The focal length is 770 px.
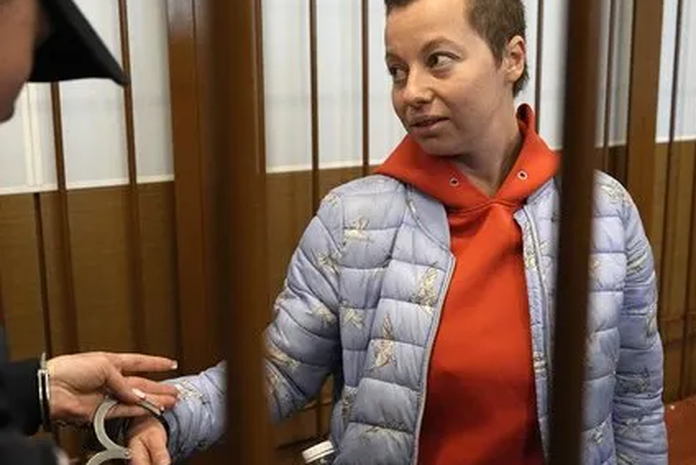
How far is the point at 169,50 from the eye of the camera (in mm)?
1559

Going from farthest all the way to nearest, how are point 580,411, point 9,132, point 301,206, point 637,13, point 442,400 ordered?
1. point 637,13
2. point 301,206
3. point 9,132
4. point 442,400
5. point 580,411

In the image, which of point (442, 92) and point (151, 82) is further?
point (151, 82)

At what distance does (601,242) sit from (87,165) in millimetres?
1021

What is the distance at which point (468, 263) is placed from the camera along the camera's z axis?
106cm

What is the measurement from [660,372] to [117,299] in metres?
1.07

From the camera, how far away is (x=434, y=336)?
103 centimetres

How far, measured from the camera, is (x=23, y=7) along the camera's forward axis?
473 millimetres

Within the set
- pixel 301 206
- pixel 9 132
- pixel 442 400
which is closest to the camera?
pixel 442 400

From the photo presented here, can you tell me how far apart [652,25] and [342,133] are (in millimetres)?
1028

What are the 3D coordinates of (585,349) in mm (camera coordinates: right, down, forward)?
(121, 60, 402)

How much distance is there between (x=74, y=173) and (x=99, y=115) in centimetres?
13

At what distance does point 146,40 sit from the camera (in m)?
1.58

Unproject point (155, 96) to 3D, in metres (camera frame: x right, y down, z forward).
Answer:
(-0.41, -0.29, 1.61)

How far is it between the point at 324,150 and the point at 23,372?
1.13 m

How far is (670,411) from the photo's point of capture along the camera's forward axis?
2378mm

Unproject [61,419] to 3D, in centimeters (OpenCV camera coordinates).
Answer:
(-35, 23, 93)

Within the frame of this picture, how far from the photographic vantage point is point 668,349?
255cm

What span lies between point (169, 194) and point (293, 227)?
0.32 meters

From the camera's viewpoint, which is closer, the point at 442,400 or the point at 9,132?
the point at 442,400

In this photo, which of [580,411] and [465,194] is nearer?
[580,411]

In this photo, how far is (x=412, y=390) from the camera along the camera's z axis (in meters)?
1.02

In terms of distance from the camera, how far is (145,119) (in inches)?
63.3
